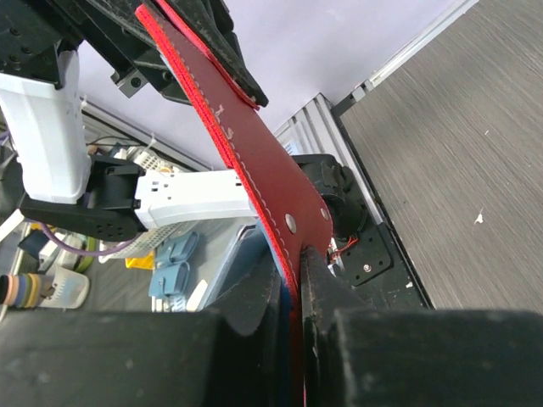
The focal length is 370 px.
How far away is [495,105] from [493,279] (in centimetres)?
23.5

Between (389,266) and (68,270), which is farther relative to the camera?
(68,270)

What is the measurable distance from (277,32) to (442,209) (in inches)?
16.23

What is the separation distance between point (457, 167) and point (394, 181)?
9.2 centimetres

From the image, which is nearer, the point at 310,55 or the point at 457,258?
the point at 457,258

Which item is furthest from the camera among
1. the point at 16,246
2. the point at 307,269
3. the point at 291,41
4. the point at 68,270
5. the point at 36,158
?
the point at 16,246

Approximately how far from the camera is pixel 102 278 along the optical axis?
10.719ft

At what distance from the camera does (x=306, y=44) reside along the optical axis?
0.666 m

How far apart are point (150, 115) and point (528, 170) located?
0.628 metres

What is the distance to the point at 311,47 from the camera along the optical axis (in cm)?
67.2

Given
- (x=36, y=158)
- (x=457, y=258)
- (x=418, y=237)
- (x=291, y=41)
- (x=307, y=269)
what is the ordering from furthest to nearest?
1. (x=291, y=41)
2. (x=418, y=237)
3. (x=457, y=258)
4. (x=36, y=158)
5. (x=307, y=269)

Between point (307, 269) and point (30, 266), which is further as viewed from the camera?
point (30, 266)

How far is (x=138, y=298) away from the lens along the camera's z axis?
8.745 ft

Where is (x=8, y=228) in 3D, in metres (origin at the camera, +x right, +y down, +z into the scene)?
(-0.389, 0.038, 0.570)

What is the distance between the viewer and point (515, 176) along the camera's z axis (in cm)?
41.5

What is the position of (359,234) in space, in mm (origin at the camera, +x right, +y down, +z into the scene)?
(130, 46, 530)

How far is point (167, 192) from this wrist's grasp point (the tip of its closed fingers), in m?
0.342

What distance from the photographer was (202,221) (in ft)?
2.863

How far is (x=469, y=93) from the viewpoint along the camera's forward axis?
502mm

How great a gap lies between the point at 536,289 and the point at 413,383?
42.8 centimetres

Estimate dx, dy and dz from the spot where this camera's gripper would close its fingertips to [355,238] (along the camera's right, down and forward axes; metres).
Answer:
(0.115, 0.032, 0.381)

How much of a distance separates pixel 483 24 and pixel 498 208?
304 millimetres

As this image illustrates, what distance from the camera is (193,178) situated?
469 mm

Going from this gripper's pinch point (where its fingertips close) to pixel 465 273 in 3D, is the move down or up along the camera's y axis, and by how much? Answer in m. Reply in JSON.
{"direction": "down", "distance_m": 0.063}

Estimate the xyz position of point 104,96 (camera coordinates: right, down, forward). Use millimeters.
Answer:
(-296, -191, 677)

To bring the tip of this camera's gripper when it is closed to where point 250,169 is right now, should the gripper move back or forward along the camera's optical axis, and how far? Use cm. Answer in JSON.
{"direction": "back", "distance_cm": 3.1}

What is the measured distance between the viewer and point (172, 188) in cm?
46.4
